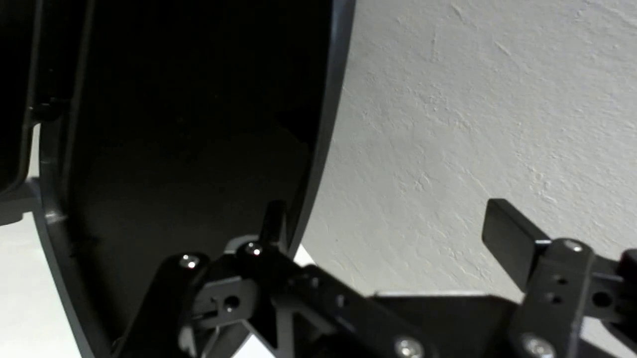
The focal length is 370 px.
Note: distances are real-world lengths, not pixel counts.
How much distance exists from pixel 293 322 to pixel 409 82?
394 mm

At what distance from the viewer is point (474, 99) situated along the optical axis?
389mm

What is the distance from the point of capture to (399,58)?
44.5cm

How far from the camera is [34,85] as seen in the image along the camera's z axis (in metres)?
0.29

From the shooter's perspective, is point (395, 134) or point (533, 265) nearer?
point (533, 265)

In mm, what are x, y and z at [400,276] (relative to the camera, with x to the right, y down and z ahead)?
(105, 127, 480)

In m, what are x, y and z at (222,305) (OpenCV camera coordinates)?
(-0.030, 0.039, 0.113)

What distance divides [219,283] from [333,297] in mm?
40

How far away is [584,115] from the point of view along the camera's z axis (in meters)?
0.33

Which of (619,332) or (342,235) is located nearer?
(619,332)

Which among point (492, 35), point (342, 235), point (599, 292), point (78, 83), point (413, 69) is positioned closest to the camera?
point (599, 292)

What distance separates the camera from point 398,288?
0.48 meters

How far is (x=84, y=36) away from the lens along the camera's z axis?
0.974ft

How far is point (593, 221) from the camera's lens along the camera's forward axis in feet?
1.08

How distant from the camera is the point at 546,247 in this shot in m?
0.12

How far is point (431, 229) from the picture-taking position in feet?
1.45

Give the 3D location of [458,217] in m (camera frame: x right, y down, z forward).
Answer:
(0.157, 0.042, 0.415)

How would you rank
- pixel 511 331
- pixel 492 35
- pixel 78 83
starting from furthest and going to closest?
pixel 492 35 → pixel 78 83 → pixel 511 331

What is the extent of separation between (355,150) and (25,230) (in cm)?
41.3

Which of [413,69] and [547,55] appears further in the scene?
[413,69]

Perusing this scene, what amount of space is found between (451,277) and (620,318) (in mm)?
330

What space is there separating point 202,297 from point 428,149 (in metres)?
0.37

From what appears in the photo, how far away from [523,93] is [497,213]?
261mm
